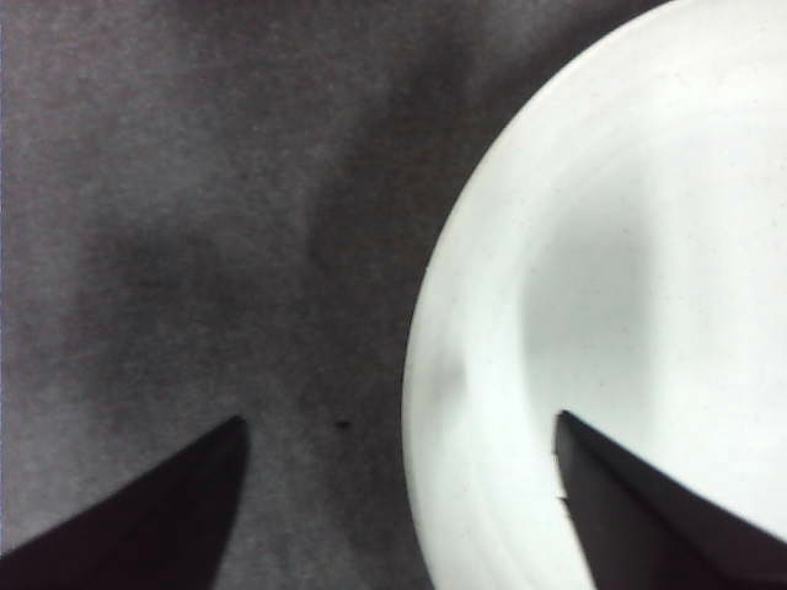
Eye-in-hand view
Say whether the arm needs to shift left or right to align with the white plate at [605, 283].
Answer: Right
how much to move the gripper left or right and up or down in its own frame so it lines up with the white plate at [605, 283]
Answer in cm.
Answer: Right by 5.3 centimeters, up by 2.2 centimeters
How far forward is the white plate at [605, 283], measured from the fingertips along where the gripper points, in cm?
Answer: Approximately 3.5 centimeters
